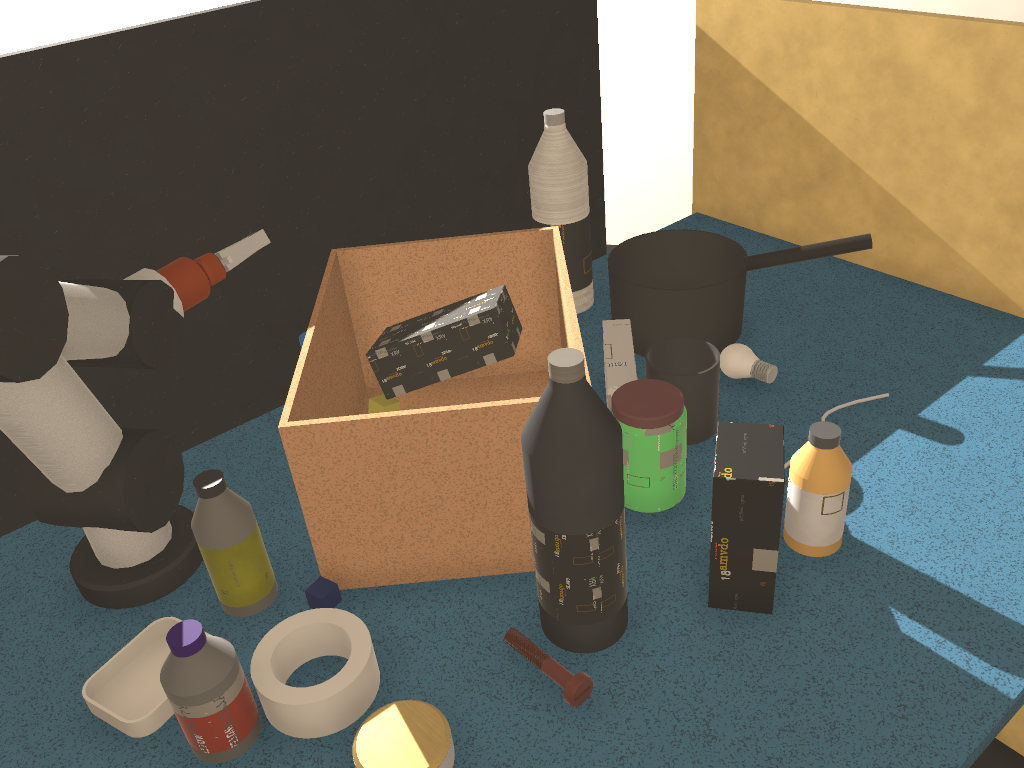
What is the true 3D distance from the bolt at pixel (554, 670) to the bottle at pixel (576, 510)? Answer in a sentence. Answer: The distance separating the bolt at pixel (554, 670) and the bottle at pixel (576, 510) is roughly 6.6in.
How far back is the box at pixel (446, 342) relative to the bolt at pixel (554, 670), as seen by the camera? Answer in a sentence. Answer: The additional distance from the camera to the box at pixel (446, 342), beyond the bolt at pixel (554, 670), is 7.5in.
the bottle at pixel (576, 510) or the spot at (224, 574) nearer to camera
Answer in a sentence. Answer: The bottle at pixel (576, 510) and the spot at (224, 574) differ in depth, and the closer of them is the bottle at pixel (576, 510).
What's the depth to the spot at (327, 312)? Answer in a sentence. Answer: The z-distance from the camera to the spot at (327, 312) is 42.9in.
please estimate depth for the spot at (561, 713)
Answer in a sentence. Answer: The camera is separated from the spot at (561, 713) by 32.3in.
